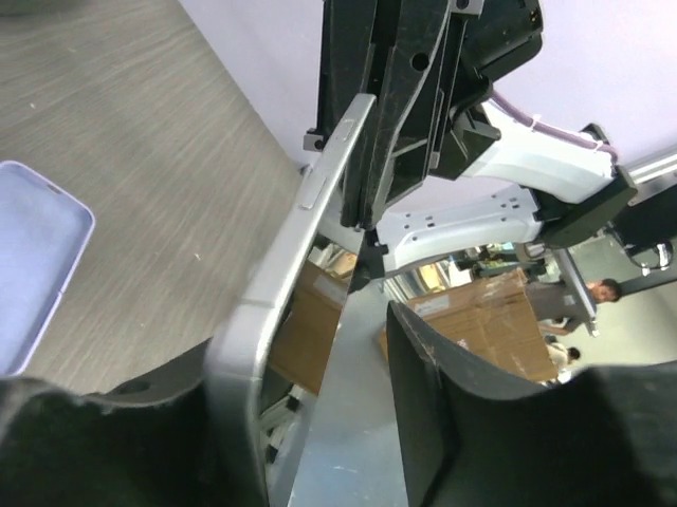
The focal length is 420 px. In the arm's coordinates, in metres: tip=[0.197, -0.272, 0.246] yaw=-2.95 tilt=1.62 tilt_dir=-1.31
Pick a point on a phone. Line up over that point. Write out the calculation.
Phone: at (307, 211)
Spot straight below the gripper: (2, 445)
Offset right in the image ≈ -0.053 m, ignoring height (the point only appears right of the landing spot because of the viewpoint)
Offset up in the image ≈ -0.020 m, ignoring height (the point only appears above the landing spot because of the viewpoint)
Image right, in the arm's axes = (cos(yaw), sin(yaw)) = (cos(-2.95), sin(-2.95)) = (-0.982, -0.190)
Image up, in the arm's axes = (-sin(yaw), cos(yaw)) = (0.190, -0.982)
Move = offset right · image right + offset up · image up = -0.053 · (-0.982, -0.190) + (-0.020) · (0.190, -0.982) = (0.048, 0.030) m
Goal = tip + move = (0.197, -0.272) + (0.048, 0.030) = (0.245, -0.242) m
Length of the move = √(0.048² + 0.030²) = 0.057 m
Already lined up (within 0.02 m)? 0.057 ≥ 0.02, so no
